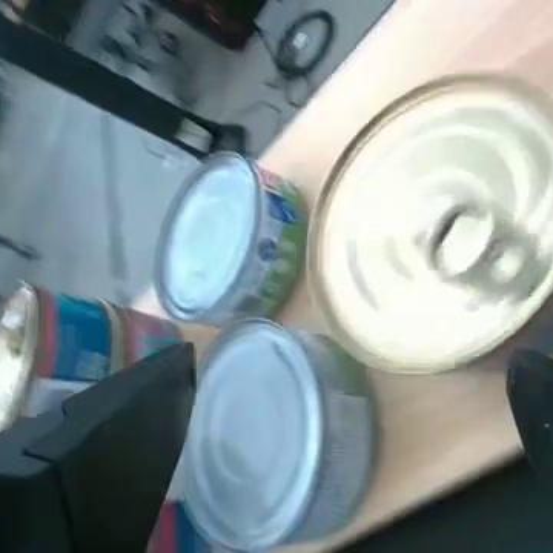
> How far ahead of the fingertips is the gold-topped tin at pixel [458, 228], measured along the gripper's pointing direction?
4 cm
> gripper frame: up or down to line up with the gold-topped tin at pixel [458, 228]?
up
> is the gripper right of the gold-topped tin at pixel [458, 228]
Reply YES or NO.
NO
